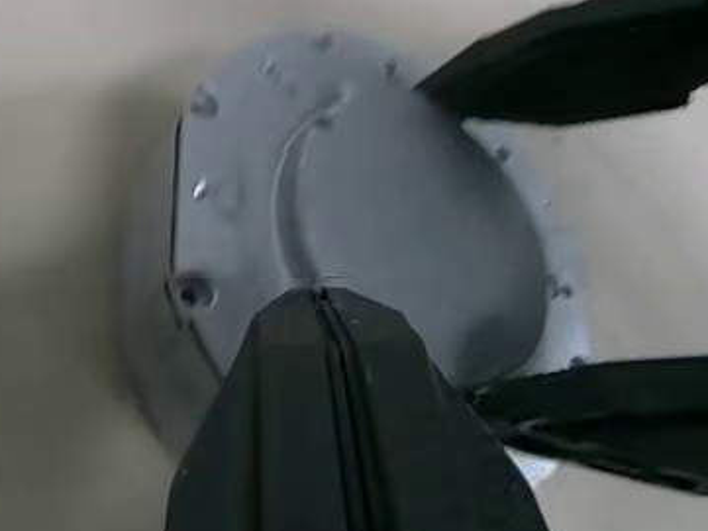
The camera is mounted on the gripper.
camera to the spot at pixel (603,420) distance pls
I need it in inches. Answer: About 4.6 in from the camera.
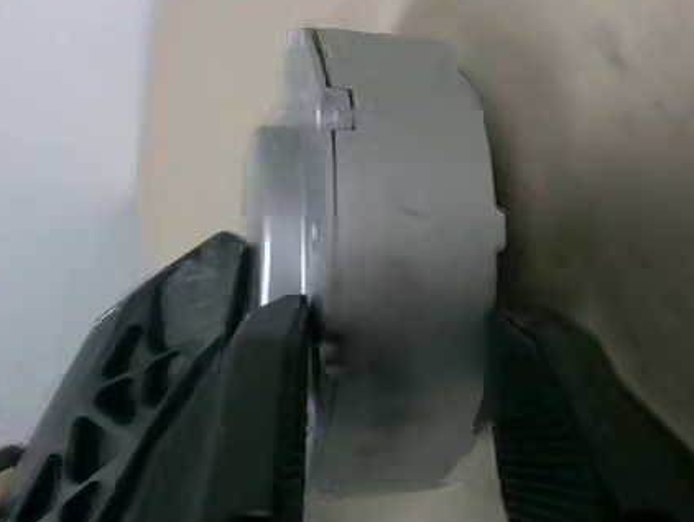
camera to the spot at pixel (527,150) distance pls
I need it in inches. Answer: About 4.2 in from the camera.
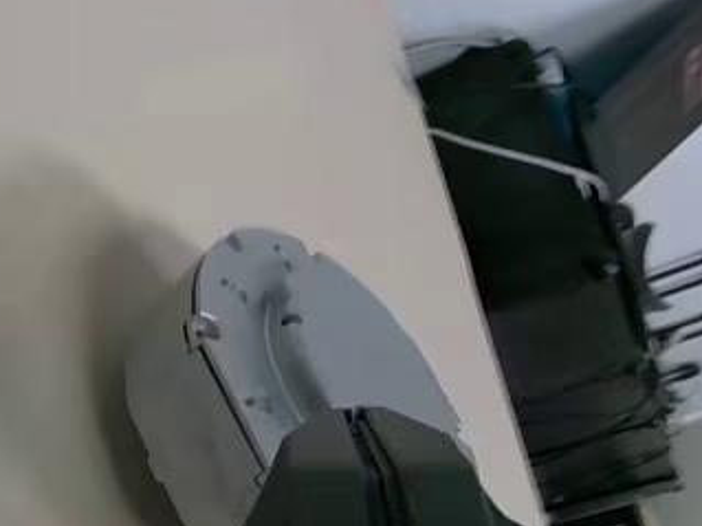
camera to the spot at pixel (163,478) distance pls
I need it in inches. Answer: About 7.1 in from the camera.
